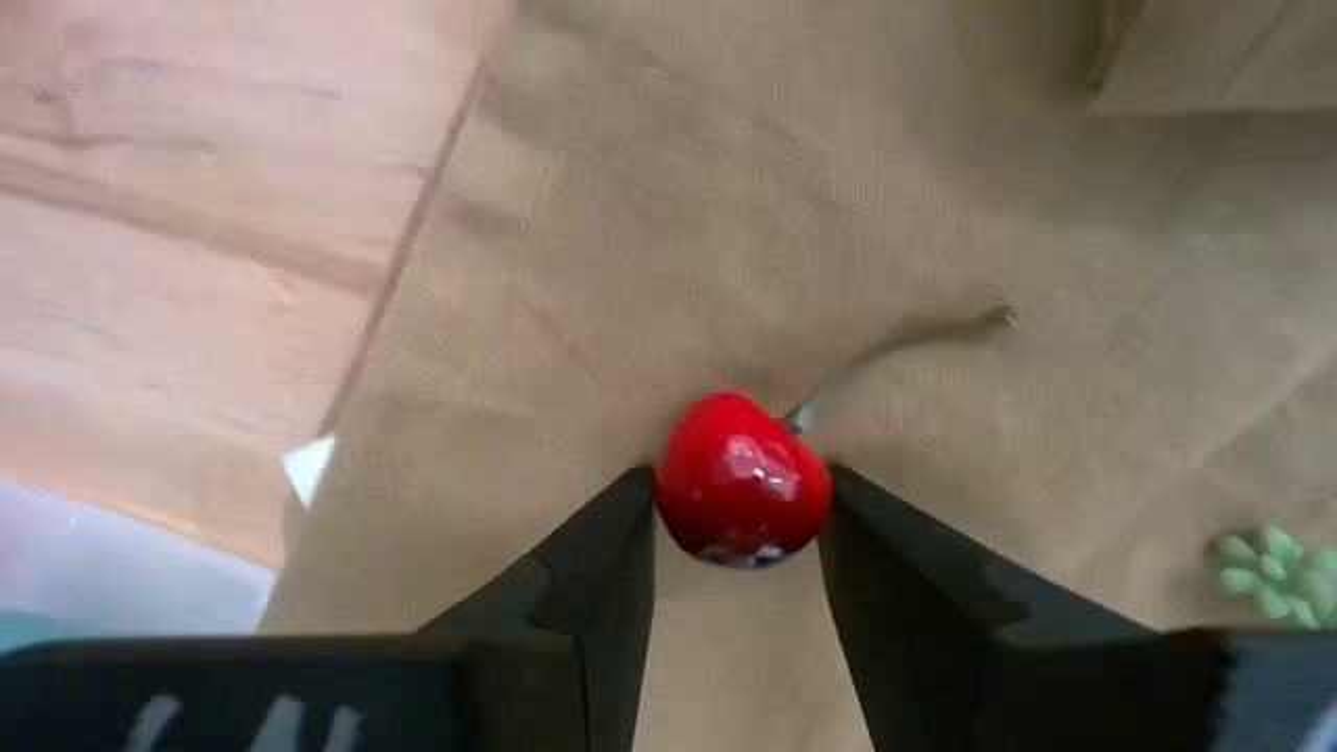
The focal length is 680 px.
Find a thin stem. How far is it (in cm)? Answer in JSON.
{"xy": [899, 343], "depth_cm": 9.7}
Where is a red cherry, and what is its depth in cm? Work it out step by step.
Location: (744, 481)
Edges: (675, 426), (799, 551)
Size in the image = √((799 − 675)² + (551 − 426)²) = 176 px
True size ≈ 2.5 cm
Distance from the camera = focal length × true size / size in the image = 680 × 2.5 / 176 = 9.7 cm
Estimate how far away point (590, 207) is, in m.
0.094
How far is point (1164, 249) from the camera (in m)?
0.086
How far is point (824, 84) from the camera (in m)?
0.083
